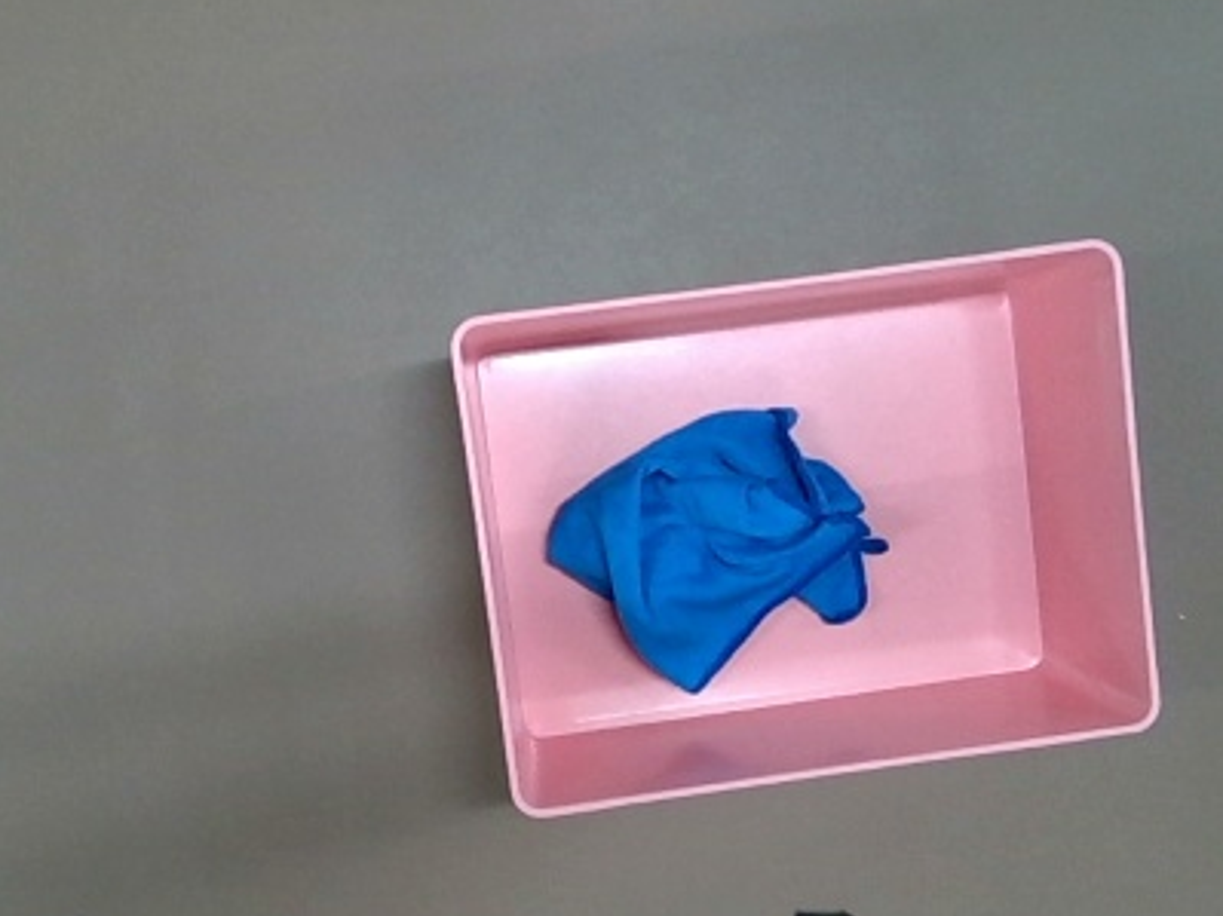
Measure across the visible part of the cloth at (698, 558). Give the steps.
True size ≈ 14.4 cm
Opposite edges: (613, 604), (845, 480)
Size in pixels = sqrt((845 - 613)^2 + (604 - 480)^2) = 263 px
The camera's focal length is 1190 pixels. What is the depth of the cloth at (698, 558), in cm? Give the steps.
Distance from the camera = focal length * true size / size in pixels = 1190 * 14.4 / 263 = 65.2 cm
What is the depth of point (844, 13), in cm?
64.5
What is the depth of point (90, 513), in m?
0.656
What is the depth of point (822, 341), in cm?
65.9
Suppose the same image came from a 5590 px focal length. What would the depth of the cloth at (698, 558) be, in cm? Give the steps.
Distance from the camera = focal length * true size / size in pixels = 5590 * 14.4 / 263 = 306.1 cm
